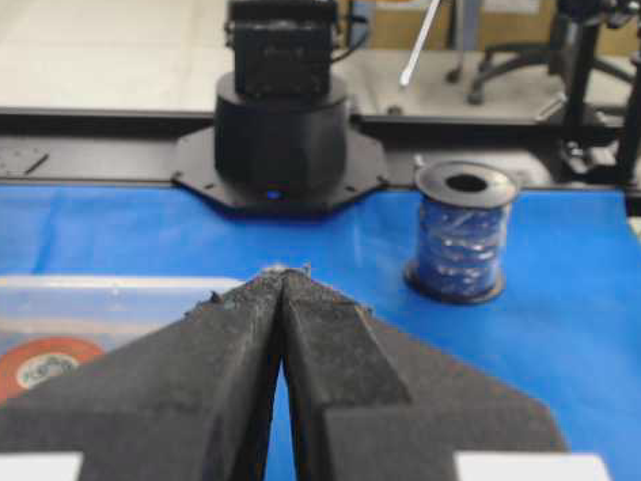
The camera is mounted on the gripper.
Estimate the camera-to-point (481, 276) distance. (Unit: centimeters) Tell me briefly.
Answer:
It's roughly 61.9 centimeters from the lens.
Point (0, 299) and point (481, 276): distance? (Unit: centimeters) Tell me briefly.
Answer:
About 32.5 centimeters, straight-line.
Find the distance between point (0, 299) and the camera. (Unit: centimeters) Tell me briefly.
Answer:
50.1 centimeters.
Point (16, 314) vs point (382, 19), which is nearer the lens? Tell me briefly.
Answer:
Looks like point (16, 314).
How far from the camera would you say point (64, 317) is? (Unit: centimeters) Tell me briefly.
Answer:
About 51.3 centimeters.
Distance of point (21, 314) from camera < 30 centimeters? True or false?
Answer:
False.
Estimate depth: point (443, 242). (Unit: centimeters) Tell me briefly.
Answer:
60.8 centimeters from the camera.
